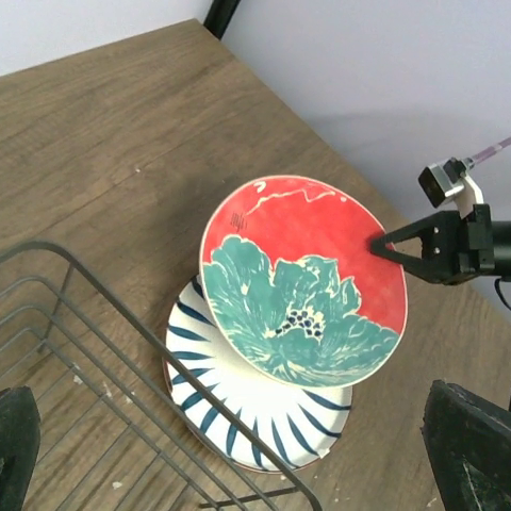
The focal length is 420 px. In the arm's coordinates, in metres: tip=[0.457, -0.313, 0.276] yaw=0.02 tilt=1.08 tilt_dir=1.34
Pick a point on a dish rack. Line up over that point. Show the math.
Dish rack: pixel (30, 319)
Going straight down, the gripper lands at: (74, 492)
Offset right in the picture: about -0.058 m
Offset up in the picture: about 0.120 m
Picture right, in the arm's axes = (cos(yaw), sin(yaw)) = (cos(0.02), sin(0.02)) = (1.000, 0.020)
Picture up, in the arm's axes = (-sin(yaw), cos(yaw)) = (-0.020, 1.000)
Move = offset right * picture right + offset up * picture up = -0.058 * (1.000, 0.020) + 0.120 * (-0.020, 1.000) = (-0.060, 0.119) m
Target = tip + move = (0.457, -0.313) + (-0.060, 0.119) = (0.397, -0.194) m
Length of the move = sqrt((-0.060)^2 + 0.119^2) = 0.133 m
Lined up to begin with (within 0.02 m)? 0.133 >= 0.02, so no
